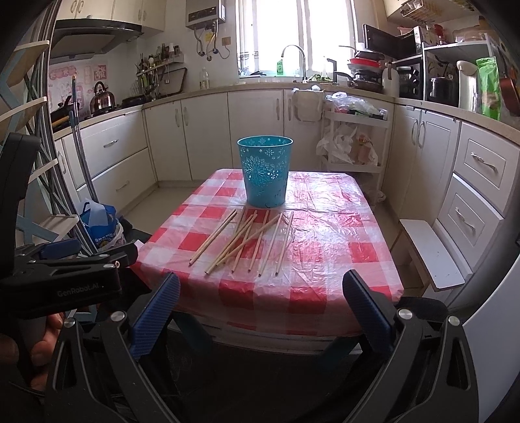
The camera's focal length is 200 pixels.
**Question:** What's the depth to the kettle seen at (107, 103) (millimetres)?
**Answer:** 1048 mm

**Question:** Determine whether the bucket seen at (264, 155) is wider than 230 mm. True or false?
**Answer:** False

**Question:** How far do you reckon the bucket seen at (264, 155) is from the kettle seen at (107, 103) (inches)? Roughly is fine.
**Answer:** 63 in

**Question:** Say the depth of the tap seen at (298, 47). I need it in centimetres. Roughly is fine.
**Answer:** 121 cm

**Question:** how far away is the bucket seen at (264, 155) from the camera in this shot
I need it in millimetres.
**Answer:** 413 mm

